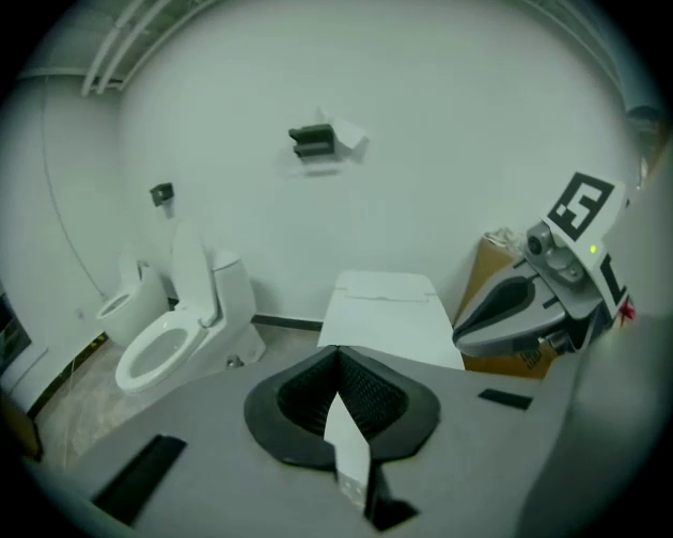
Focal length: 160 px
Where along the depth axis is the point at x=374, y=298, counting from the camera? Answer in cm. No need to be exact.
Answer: 59 centimetres.
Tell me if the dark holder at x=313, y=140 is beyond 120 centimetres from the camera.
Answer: No.
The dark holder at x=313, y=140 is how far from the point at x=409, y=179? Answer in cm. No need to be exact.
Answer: 44 centimetres.
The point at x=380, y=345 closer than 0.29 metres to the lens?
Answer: No.
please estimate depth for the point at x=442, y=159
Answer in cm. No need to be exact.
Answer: 55 centimetres.
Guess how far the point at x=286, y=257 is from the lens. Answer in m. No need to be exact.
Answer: 0.85 metres.
